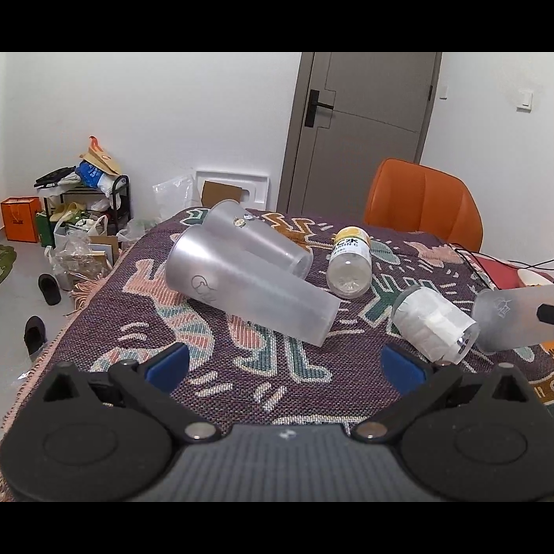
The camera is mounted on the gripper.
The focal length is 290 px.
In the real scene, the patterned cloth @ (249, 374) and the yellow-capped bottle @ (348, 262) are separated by 19.1 cm, point to point.
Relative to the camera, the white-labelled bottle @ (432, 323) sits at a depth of 26.6 cm.
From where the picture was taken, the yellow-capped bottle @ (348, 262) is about 36.6 cm away.
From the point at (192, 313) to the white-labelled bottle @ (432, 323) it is 26.0 cm.
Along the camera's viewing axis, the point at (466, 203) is 82.9 cm out.
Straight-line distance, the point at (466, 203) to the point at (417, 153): 98.0 cm.
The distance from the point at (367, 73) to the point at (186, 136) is 113.7 cm.
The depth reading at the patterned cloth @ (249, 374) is 26.0 cm.
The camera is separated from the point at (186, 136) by 153.6 cm.
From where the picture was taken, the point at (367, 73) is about 134.4 cm away.
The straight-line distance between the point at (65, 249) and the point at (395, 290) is 126.2 cm.
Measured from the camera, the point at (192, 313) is 32.0 cm away.
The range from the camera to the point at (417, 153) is 160.5 cm.
